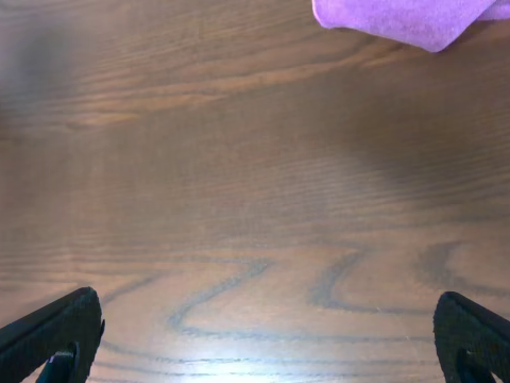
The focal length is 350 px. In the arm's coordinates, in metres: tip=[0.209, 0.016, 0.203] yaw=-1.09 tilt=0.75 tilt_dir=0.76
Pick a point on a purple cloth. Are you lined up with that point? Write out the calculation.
Purple cloth: at (423, 22)
Spot straight below the gripper: (325, 299)
Gap right in the image ≈ 0.095 m
Gap up in the image ≈ 0.225 m
Image right, in the arm's axes = (cos(yaw), sin(yaw)) = (cos(-1.09), sin(-1.09)) = (0.462, -0.887)
Image up, in the arm's axes = (-sin(yaw), cos(yaw)) = (0.887, 0.462)
Move = gap right · image right + gap up · image up = 0.095 · (0.462, -0.887) + 0.225 · (0.887, 0.462) = (0.243, 0.020) m
Target = tip + move = (0.209, 0.016) + (0.243, 0.020) = (0.452, 0.036) m
Length of the move = √(0.243² + 0.020²) = 0.244 m
Lined up (within 0.02 m)? 0.244 ≥ 0.02, so no
